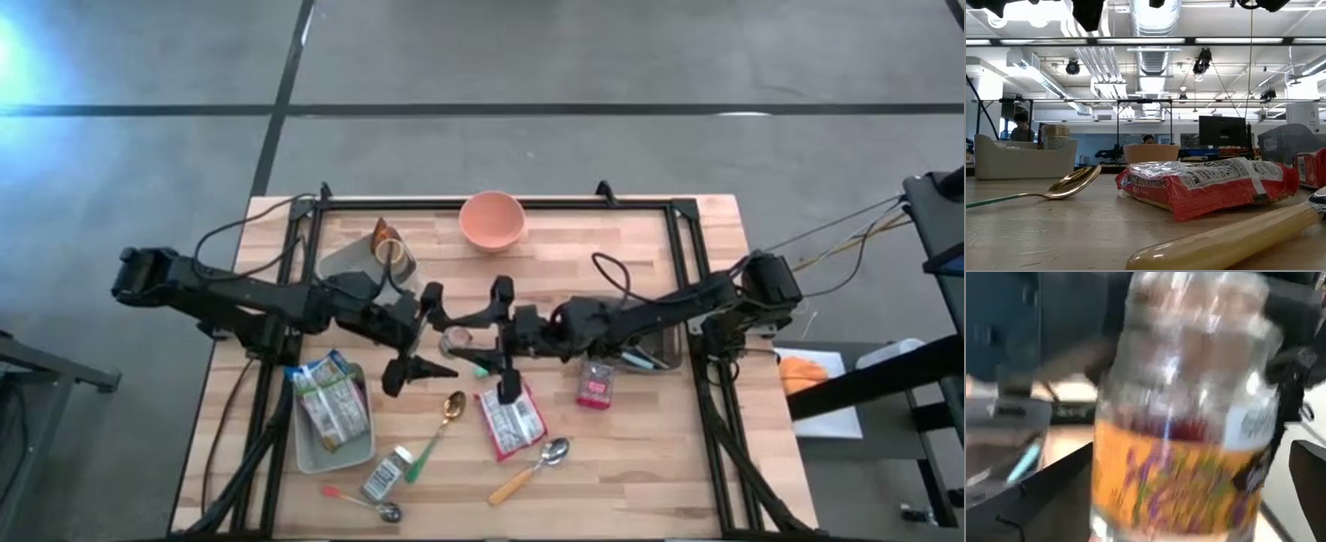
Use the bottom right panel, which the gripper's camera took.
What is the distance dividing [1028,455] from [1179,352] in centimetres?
52.3

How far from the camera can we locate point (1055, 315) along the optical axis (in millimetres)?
69

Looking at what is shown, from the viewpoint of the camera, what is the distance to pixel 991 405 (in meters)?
0.596

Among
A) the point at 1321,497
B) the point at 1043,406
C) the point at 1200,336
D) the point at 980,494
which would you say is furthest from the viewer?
the point at 1043,406

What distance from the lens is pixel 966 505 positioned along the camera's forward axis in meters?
0.390

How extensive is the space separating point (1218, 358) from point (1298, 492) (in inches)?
2.36

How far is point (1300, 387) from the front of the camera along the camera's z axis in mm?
739

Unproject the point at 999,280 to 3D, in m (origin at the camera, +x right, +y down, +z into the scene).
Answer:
(-0.040, -0.035, 0.093)

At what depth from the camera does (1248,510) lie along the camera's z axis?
7.1 centimetres

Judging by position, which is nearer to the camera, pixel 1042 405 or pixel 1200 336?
pixel 1200 336

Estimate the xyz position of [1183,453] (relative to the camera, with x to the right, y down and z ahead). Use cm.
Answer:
(0.7, 0.9, 6.4)

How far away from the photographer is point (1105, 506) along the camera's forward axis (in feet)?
0.245

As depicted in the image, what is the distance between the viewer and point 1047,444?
0.581 metres

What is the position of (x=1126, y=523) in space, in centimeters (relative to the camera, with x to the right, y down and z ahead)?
(-0.4, 2.4, 7.1)

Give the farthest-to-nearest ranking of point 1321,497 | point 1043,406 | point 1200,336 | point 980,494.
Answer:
point 1043,406 → point 980,494 → point 1321,497 → point 1200,336

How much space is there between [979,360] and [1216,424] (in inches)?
3.01

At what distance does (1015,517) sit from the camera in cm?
6.3

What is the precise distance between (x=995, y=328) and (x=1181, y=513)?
0.074 meters

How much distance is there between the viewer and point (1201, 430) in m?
0.063

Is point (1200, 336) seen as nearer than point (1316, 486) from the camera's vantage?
Yes

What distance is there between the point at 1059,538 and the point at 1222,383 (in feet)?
0.163

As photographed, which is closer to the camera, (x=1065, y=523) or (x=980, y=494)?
(x=1065, y=523)
